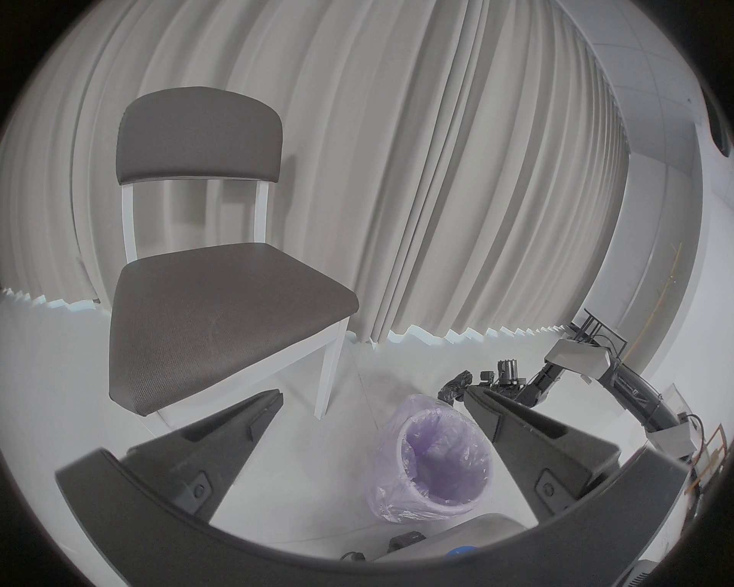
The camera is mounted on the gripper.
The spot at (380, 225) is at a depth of 71.3 cm.
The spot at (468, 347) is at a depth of 111.8 cm.
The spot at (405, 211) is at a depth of 63.6 cm.
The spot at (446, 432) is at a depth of 40.6 cm.
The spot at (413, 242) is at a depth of 70.4 cm.
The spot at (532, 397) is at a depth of 35.3 cm.
